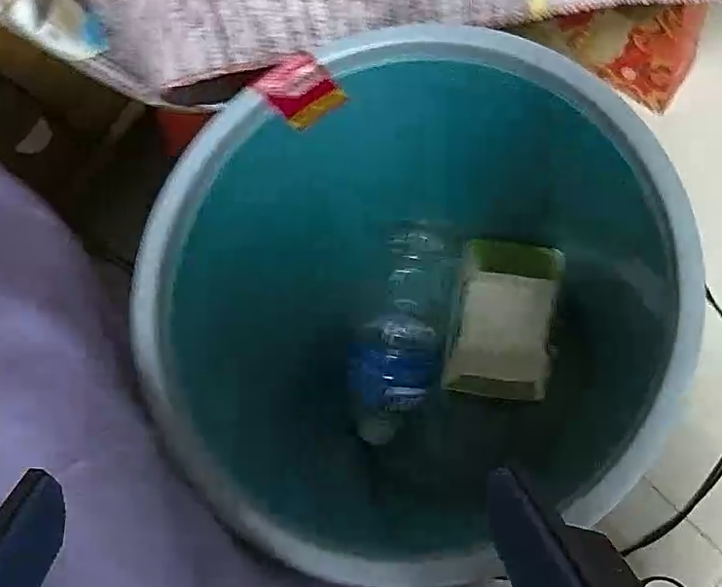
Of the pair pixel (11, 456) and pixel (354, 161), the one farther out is pixel (354, 161).
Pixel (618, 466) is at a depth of 0.186 metres.
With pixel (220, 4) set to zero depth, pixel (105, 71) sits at 0.205 metres.
